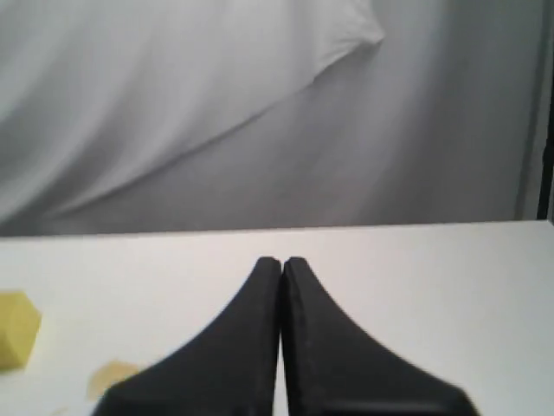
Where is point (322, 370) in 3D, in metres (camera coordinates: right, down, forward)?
(0.007, 0.026, 0.063)

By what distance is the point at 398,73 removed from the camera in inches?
41.89

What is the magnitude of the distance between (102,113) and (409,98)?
74.8 cm

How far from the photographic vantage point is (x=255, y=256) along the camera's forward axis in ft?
2.17

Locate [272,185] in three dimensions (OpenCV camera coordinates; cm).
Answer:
(-1.0, -1.4, 119.8)

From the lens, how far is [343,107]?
3.604 feet

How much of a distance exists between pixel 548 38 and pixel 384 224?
622 mm

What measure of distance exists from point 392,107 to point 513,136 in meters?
0.35

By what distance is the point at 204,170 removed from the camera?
3.793ft

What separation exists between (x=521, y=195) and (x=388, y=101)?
511mm

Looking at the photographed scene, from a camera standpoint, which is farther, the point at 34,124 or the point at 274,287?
the point at 34,124

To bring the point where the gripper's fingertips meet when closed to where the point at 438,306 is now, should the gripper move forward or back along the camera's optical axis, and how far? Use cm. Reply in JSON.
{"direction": "forward", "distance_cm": 41.3}

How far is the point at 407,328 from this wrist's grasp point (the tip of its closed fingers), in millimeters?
436

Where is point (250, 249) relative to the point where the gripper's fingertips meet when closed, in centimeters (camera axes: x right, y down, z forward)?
(-4.2, 5.9, 56.0)

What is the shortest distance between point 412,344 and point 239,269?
26.5 cm

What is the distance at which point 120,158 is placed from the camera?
3.531 feet

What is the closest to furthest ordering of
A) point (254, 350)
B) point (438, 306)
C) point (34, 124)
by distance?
point (254, 350) → point (438, 306) → point (34, 124)

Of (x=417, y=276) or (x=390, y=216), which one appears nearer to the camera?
(x=417, y=276)

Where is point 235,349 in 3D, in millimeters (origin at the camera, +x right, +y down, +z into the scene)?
(-7, 27, 72)

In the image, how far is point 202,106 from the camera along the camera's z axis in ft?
3.43

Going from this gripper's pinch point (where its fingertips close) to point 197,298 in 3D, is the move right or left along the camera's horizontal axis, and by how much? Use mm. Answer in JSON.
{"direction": "left", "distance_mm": 109}

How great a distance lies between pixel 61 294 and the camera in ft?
2.06

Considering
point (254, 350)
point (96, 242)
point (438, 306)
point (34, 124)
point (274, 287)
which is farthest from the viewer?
point (34, 124)

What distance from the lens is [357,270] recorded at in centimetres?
60.7

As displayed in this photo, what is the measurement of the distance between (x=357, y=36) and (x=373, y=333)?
72.9 cm

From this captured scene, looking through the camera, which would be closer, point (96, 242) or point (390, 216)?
point (96, 242)

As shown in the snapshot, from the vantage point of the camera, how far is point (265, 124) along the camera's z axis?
110.9 centimetres
